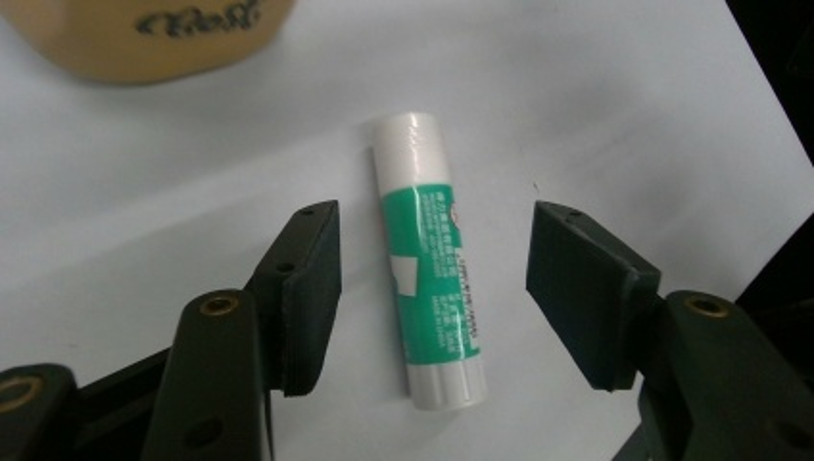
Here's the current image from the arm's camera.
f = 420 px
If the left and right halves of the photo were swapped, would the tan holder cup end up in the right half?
yes
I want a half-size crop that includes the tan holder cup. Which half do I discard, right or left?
right
